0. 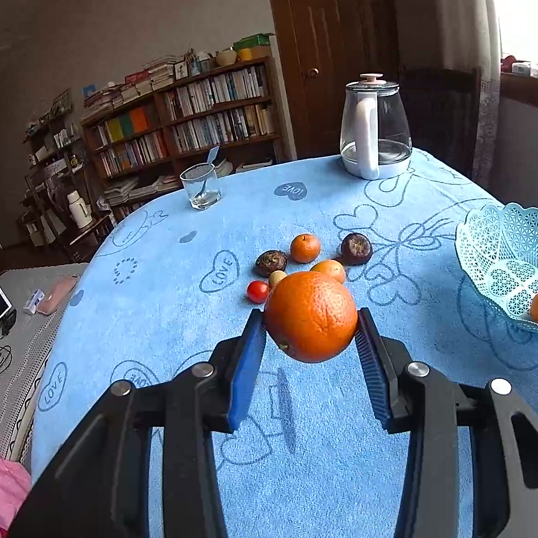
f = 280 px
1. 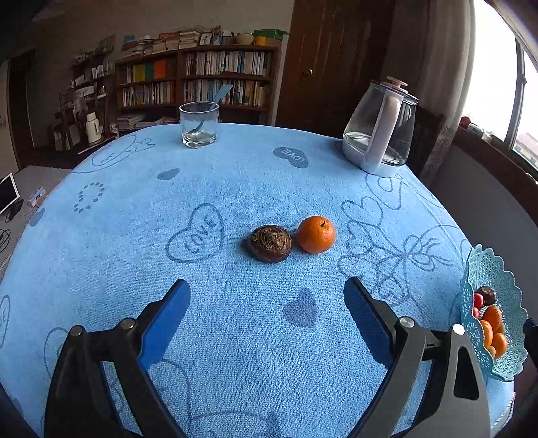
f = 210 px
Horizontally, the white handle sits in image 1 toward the right.
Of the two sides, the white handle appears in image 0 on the right.
